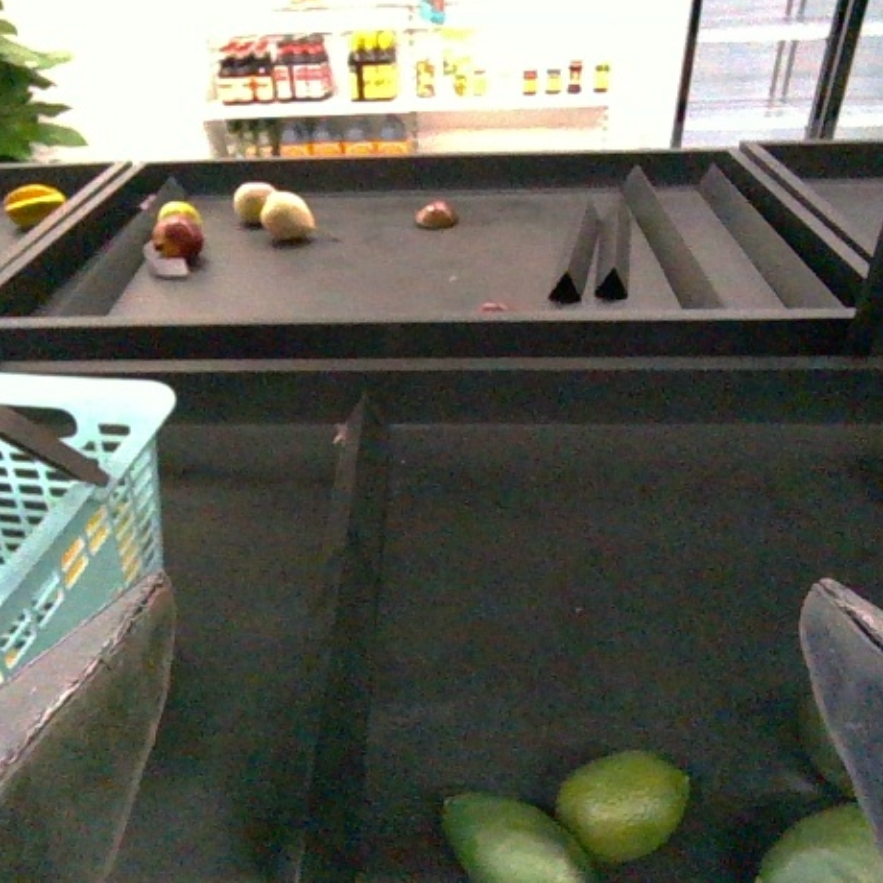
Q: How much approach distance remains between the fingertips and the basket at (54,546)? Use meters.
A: 0.270
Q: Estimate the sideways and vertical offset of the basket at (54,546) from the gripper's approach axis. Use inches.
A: left 8.8; down 8.1
